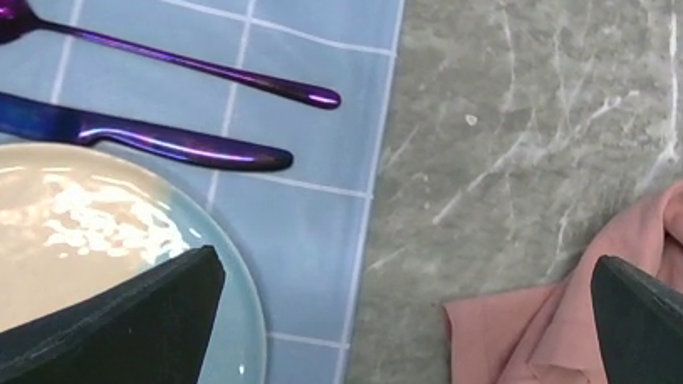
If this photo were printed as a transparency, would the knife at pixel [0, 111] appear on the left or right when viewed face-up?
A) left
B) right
A
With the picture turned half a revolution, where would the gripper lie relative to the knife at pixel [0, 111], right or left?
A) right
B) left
B
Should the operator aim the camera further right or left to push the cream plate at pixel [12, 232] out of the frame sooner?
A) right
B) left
A
